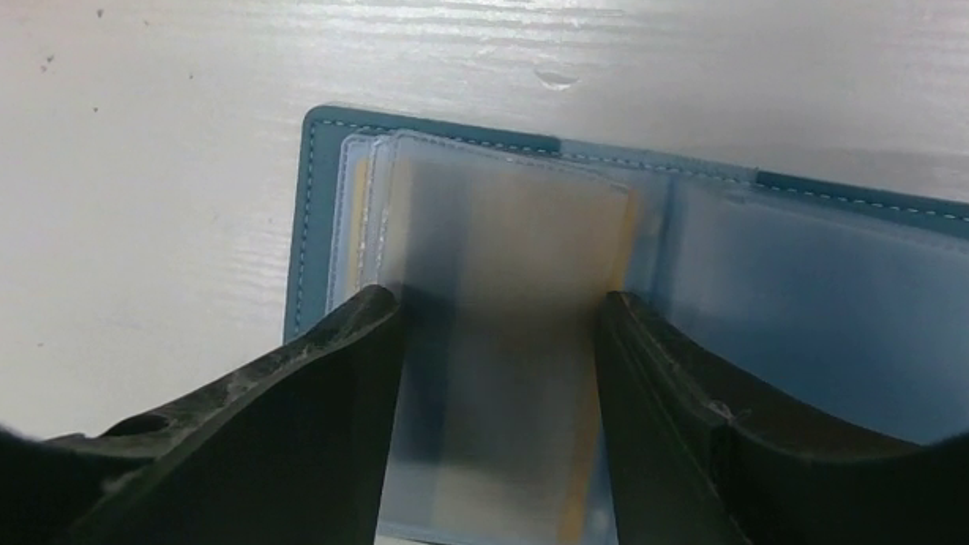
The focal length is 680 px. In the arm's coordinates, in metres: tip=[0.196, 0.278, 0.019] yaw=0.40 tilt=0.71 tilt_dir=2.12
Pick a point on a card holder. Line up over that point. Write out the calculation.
Card holder: at (892, 302)
Spot straight below the gripper: (497, 308)
Gap right in the picture ≈ 0.082 m
Gap up in the picture ≈ 0.004 m
Picture right, in the arm's axes = (cos(yaw), sin(yaw)) = (cos(0.40), sin(0.40)) = (0.921, 0.389)
Picture up, in the arm's axes = (-sin(yaw), cos(yaw)) = (-0.389, 0.921)
Move = gap right × picture right + gap up × picture up = 0.082 × (0.921, 0.389) + 0.004 × (-0.389, 0.921) = (0.074, 0.036) m
New position = tip + move = (0.196, 0.278) + (0.074, 0.036) = (0.270, 0.314) m
Length of the move = √(0.074² + 0.036²) = 0.082 m
Lined up before the move (within 0.02 m)? 0.082 ≥ 0.02, so no
